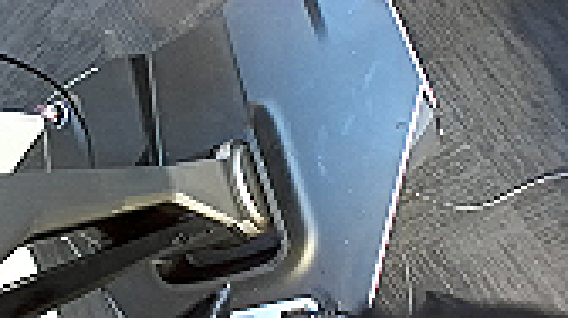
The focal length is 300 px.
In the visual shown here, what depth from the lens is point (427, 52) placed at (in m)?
0.614

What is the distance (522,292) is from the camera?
0.549 metres

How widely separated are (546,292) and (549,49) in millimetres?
461

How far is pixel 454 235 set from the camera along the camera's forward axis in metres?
0.585

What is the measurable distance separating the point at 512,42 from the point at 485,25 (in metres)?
0.061

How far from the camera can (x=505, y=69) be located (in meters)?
0.576

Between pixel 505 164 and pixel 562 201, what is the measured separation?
11.2 cm

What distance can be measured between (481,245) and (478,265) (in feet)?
0.132

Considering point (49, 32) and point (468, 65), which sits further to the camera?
point (49, 32)

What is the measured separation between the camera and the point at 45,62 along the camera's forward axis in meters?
0.924

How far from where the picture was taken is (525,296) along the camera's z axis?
0.548 meters

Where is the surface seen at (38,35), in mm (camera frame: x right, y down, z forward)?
(-752, -400, 929)

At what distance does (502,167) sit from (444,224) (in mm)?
154

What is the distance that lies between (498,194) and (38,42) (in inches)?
51.79

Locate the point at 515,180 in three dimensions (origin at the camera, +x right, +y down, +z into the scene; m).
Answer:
(0.459, 0.037, 0.562)

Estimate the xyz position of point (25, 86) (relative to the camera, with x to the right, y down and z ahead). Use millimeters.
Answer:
(-830, -250, 970)

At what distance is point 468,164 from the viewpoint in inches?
22.99

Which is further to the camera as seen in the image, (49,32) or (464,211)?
(49,32)

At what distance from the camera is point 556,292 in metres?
0.536

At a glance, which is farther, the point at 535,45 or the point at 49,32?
the point at 49,32

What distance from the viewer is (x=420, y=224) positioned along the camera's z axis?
605mm
